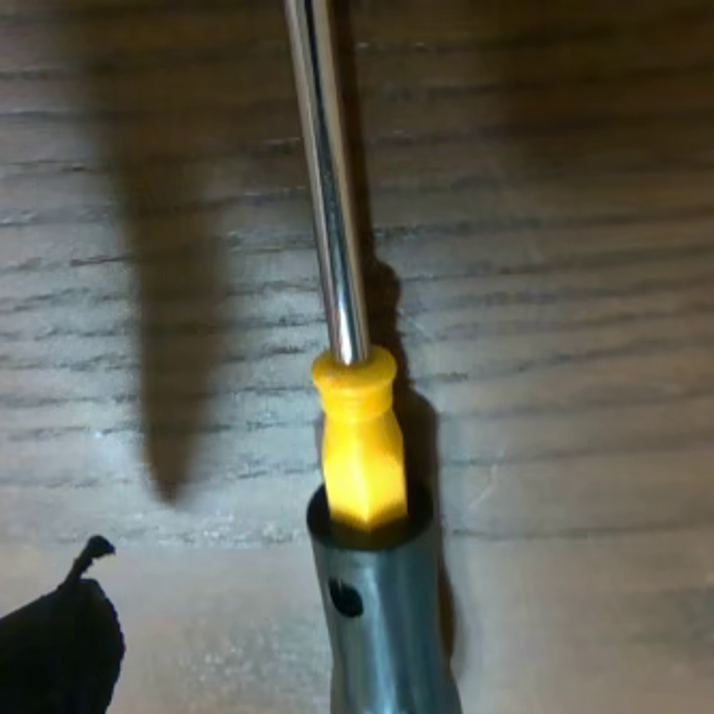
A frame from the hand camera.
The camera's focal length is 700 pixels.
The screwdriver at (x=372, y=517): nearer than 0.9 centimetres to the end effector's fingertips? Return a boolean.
False
